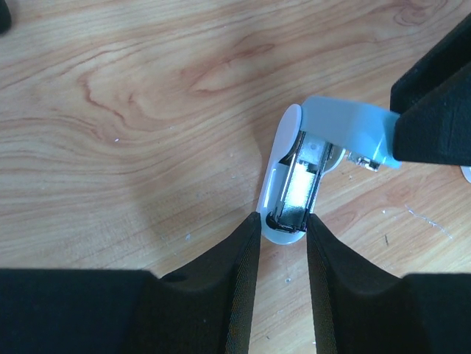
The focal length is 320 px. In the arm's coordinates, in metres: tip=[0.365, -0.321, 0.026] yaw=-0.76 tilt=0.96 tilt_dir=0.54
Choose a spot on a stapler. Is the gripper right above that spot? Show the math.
Stapler: pixel (290, 185)
Where the gripper would land: (282, 219)
Error right in the image ≈ 0.001 m
Error up in the image ≈ 0.016 m
Image right, in the arm's axes = (cos(yaw), sin(yaw)) = (cos(-0.76), sin(-0.76)) = (0.725, -0.689)
Image up, in the arm's axes = (-sin(yaw), cos(yaw)) = (0.689, 0.725)
Move = error right * image right + error up * image up = 0.001 * (0.725, -0.689) + 0.016 * (0.689, 0.725) = (0.012, 0.011) m
New position = tip + move = (0.365, -0.321) + (0.012, 0.011) = (0.377, -0.310) m
Length of the move = sqrt(0.012^2 + 0.011^2) = 0.016 m
Lined up (within 0.02 m)? 0.016 < 0.02, so yes
